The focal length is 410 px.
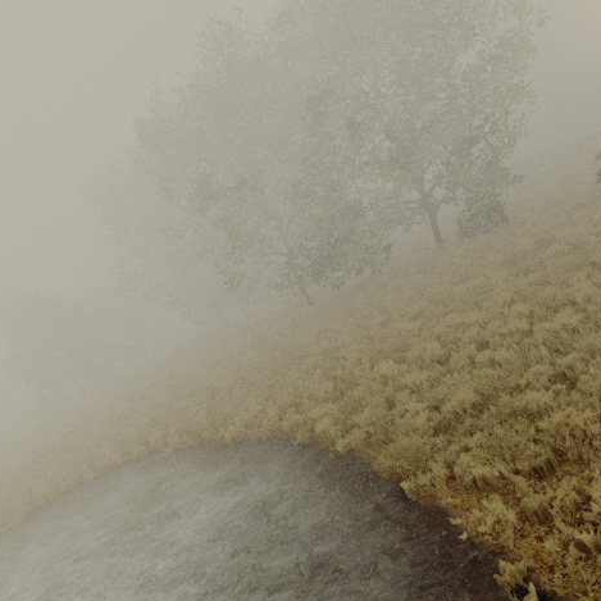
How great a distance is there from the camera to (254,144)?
25.9 metres

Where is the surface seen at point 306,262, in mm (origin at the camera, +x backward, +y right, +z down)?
(-24572, 266, -2189)

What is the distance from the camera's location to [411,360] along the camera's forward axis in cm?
1095

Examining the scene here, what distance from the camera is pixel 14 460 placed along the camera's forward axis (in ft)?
76.5

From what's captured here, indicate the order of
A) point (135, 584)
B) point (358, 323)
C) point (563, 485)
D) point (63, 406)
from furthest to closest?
point (63, 406) > point (358, 323) > point (135, 584) > point (563, 485)

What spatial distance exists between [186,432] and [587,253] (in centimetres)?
1404

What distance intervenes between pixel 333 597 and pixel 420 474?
2.15m

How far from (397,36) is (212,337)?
26039 millimetres

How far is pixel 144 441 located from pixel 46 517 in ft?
12.9

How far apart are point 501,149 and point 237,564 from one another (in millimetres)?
21799

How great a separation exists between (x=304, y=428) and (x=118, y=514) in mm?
5885

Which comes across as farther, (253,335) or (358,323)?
(253,335)

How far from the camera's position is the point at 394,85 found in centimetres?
2184

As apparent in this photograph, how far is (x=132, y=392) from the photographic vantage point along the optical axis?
1093 inches

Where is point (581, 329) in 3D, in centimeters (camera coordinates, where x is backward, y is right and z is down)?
(-808, 518, 59)

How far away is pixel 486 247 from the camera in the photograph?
20.4 meters

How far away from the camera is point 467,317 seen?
11.8 metres

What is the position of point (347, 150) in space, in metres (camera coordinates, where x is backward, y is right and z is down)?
(-22.94, 2.42, -7.96)

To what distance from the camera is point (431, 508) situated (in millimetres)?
6022

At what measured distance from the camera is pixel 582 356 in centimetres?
766

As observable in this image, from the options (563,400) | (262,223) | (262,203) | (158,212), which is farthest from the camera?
(158,212)

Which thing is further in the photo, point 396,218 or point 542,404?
point 396,218

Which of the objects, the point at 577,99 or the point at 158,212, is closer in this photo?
the point at 158,212
